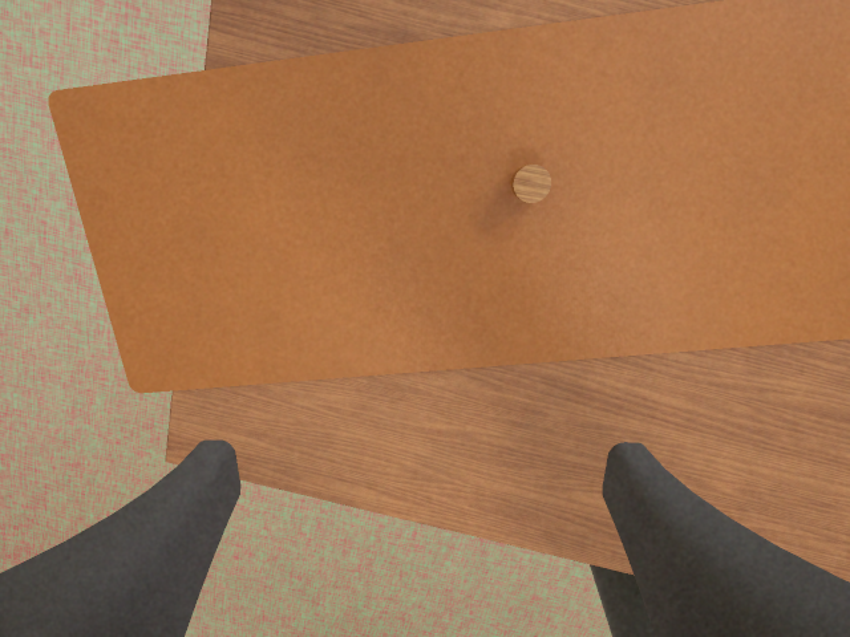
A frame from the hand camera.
In image terms, is the cylinder at pixel (530,182) left of the end effector?
No.
In the photo, does pixel (569,220) appear to the left of the hand?
No.
Which way should I jog the tool to line it up with pixel (590,224), left or right? Tell me briefly.
Confirmed: right.
Tell me the sideways offset of pixel (563,218) relative to the end effector. Report lengths in inches. Tell me briefly.
Looks like 3.9 inches right.
What's the forward offset of the cylinder at pixel (530,182) from the fingertips along the tool axis? Report lengths in inches. Tell me briefly.
Roughly 11.1 inches.
